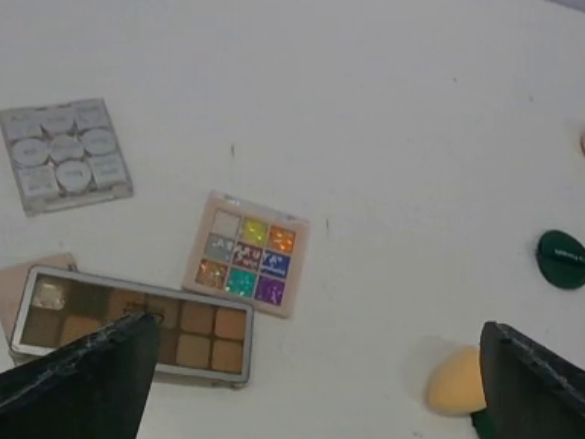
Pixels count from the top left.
Question: Where's the stray palette at <63, 146> relative to the claw, left or right?
Answer: left

Question: How far should the end effector advance along its axis to be level with the stray palette at <63, 146>?
Answer: 21.2 centimetres

